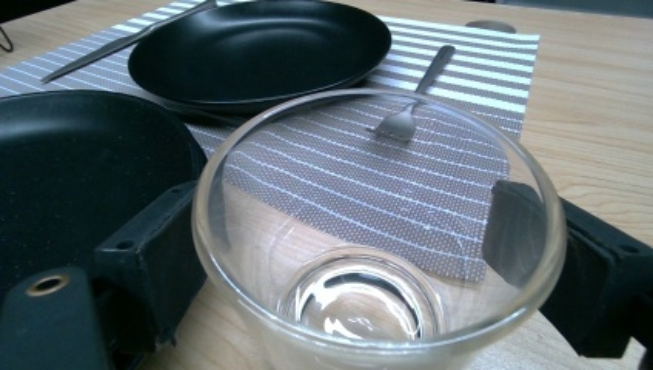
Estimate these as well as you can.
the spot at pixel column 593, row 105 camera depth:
237 millimeters
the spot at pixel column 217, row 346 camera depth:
129 millimeters
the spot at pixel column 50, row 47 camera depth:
357 millimeters
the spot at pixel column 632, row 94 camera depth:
245 millimeters
